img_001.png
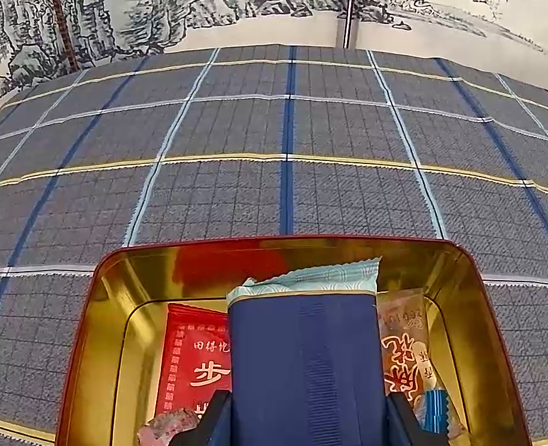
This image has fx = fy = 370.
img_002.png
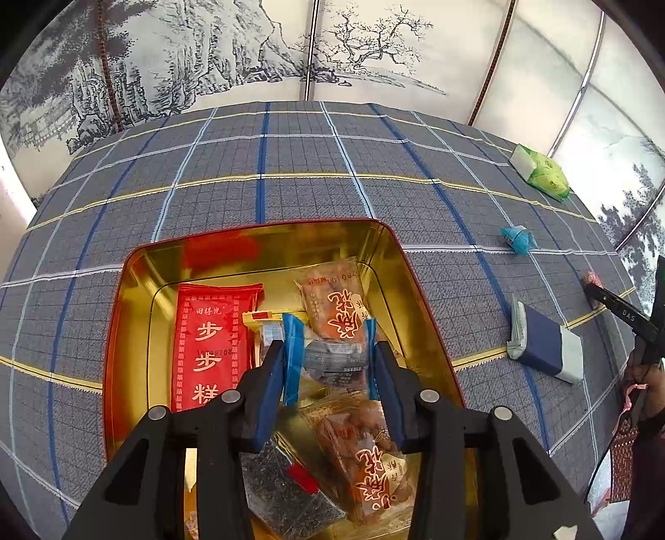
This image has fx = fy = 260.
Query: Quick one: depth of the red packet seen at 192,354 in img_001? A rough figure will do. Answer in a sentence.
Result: The red packet seen at 192,354 in img_001 lies at roughly 160 mm from the camera.
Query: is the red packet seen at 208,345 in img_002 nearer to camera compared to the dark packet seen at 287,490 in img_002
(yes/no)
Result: No
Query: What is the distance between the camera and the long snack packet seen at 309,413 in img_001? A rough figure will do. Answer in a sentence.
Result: Measured from the camera, the long snack packet seen at 309,413 in img_001 is 92 mm away.
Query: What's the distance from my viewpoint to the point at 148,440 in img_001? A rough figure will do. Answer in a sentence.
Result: The range from the camera to the point at 148,440 in img_001 is 106 mm.
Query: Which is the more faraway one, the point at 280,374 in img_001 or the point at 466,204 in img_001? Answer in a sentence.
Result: Of the point at 280,374 in img_001 and the point at 466,204 in img_001, the more distant from the viewpoint is the point at 466,204 in img_001.
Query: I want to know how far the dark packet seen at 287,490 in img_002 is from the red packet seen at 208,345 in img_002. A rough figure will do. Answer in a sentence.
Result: The Euclidean distance from the dark packet seen at 287,490 in img_002 to the red packet seen at 208,345 in img_002 measures 94 mm.
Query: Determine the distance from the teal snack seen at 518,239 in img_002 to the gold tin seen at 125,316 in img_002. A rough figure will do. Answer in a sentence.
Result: The 3D distance between the teal snack seen at 518,239 in img_002 and the gold tin seen at 125,316 in img_002 comes to 359 mm.
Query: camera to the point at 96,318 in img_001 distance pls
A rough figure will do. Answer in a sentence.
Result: The depth at the point at 96,318 in img_001 is 148 mm.
